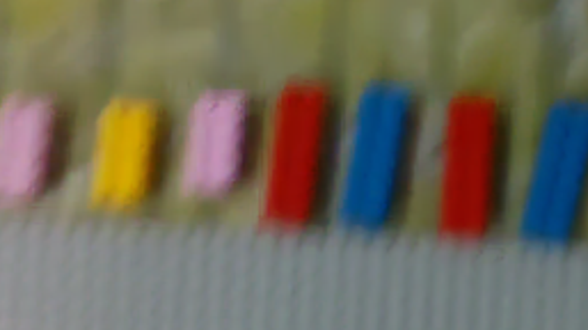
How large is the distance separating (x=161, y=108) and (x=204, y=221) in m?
0.043

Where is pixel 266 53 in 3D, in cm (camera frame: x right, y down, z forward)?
(-1.0, -4.0, 37.3)

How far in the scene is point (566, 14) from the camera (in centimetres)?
36.9

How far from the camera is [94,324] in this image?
371 mm

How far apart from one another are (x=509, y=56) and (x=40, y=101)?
16.7cm

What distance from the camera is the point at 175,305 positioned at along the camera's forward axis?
1.214 ft

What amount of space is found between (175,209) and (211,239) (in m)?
0.017

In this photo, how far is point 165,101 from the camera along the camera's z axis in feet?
1.229

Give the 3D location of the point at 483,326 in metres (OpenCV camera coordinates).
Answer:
(0.068, 0.058, 0.365)

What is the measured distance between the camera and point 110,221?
37.2cm

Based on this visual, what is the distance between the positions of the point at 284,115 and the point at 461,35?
0.071 metres

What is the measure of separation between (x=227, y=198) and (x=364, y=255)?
0.053 metres

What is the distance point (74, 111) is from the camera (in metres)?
0.376

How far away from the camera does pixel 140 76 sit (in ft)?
1.232

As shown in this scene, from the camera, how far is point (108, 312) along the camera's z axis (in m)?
0.371

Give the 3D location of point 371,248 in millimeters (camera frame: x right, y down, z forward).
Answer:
(28, 30, 368)

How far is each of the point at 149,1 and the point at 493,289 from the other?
160 mm

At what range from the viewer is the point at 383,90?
36.2cm
